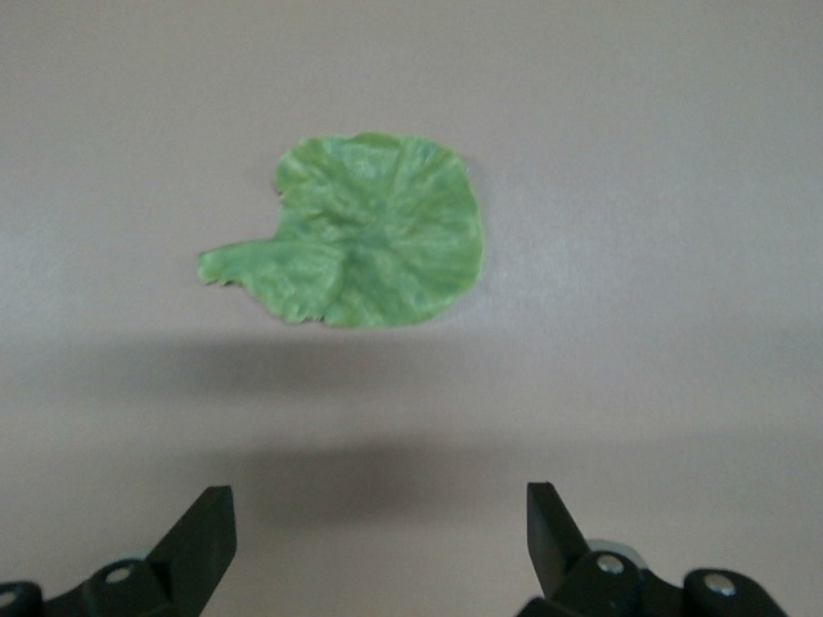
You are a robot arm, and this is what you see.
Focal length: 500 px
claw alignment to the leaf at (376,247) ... left: 8mm; up: 81mm
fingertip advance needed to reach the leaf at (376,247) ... 107mm
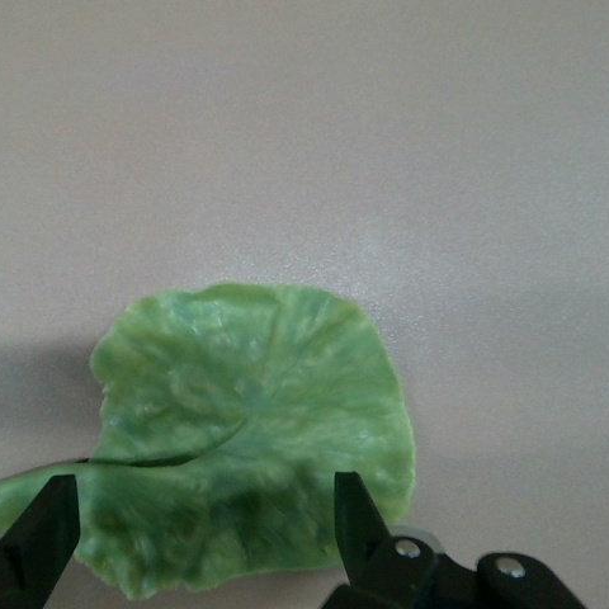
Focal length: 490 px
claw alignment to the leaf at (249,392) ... right: 15mm; up: 28mm
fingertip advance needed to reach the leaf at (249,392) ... 14mm
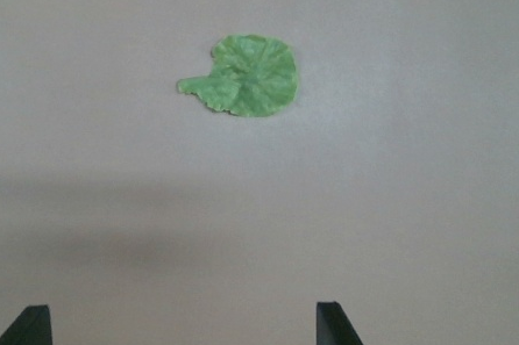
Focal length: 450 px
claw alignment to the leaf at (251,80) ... right: 62mm; up: 94mm
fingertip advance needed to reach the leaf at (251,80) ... 415mm
